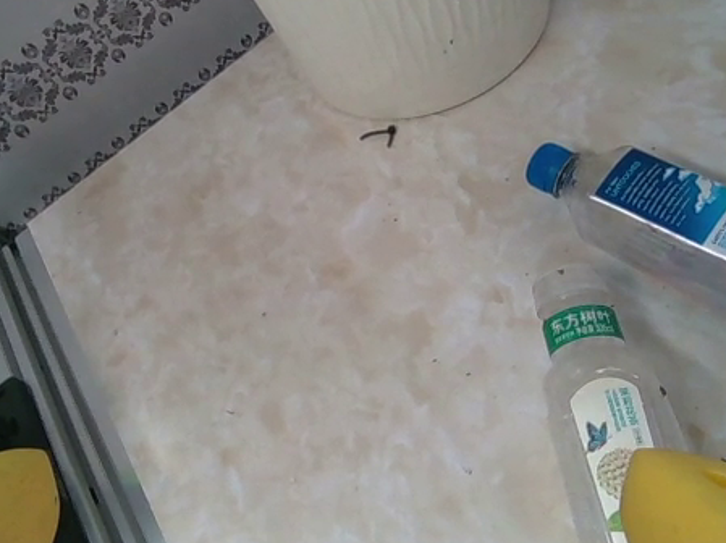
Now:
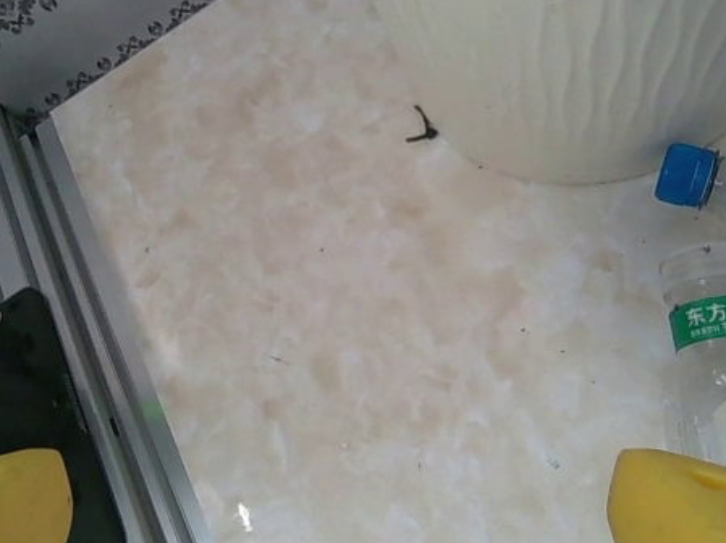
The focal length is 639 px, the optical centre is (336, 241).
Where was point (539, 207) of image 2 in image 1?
[441, 256]
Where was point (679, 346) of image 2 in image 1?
[551, 353]
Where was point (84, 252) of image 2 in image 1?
[61, 342]
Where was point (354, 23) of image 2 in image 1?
[282, 121]
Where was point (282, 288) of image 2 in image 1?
[232, 351]
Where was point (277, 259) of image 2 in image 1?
[227, 326]
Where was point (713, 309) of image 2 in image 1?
[569, 318]
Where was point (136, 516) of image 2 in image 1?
out of view
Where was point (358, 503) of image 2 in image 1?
[306, 528]
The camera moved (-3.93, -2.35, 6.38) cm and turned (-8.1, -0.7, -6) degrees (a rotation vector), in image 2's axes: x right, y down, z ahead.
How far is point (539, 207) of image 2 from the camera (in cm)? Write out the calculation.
Same point in image 1: (441, 256)
Lens distortion: small
Without the rotation = (441, 256) rotated by (8.1, 0.7, 6) degrees = (452, 177)
Shift in x = 452 - 539 = -87 px
Pixels from centre = 452 - 336 = 116 px
Depth = (focal length · move right - pixels from centre · move ahead) / shift = (639 · (-3.93) - 116 · 6.38) / (-87) = (-2511.27 - 740.08) / (-87) = -3251.35 / (-87) = 37.4 cm
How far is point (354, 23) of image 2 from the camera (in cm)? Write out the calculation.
Same point in image 1: (282, 121)
Lens distortion: small
Without the rotation = (282, 121) rotated by (8.1, 0.7, 6) degrees = (306, 20)
Shift in x = 306 - 354 = -48 px
Pixels from centre = 306 - 336 = -30 px
Depth = (focal length · move right - pixels from centre · move ahead) / shift = (639 · (-3.93) - (-30) · 6.38) / (-48) = (-2511.27 - (-191.4)) / (-48) = -2319.87 / (-48) = 48.3 cm
